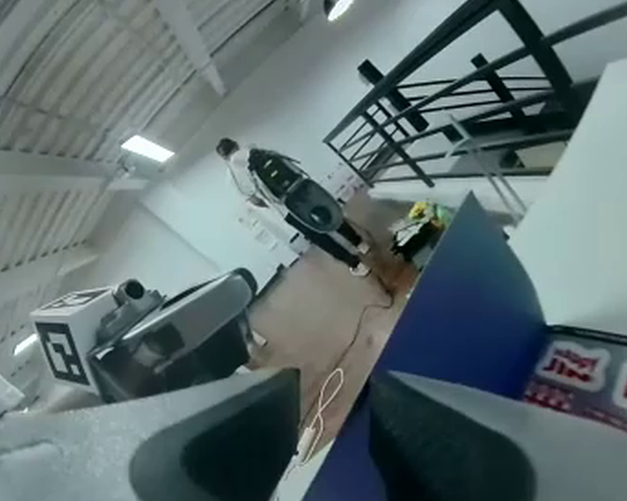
Query: So how far away from us is the surface at (153, 153) in this picture? I need it in metres. Leave out the unit.
Result: 2.93
Query: Give me the range from the camera to the surface at (266, 268). I need it in metres. Leave out the unit.
Result: 4.69
Query: Let me know the depth of the surface at (200, 197). I need it in metres. Leave out the unit.
Result: 4.28
Query: What's the range from the camera to the surface at (224, 213)? I need it in metres. Leave out the unit.
Result: 4.40
Query: What distance separates the surface at (530, 191) from the camera? I need it in metres. Leave out the unit.
Result: 1.00
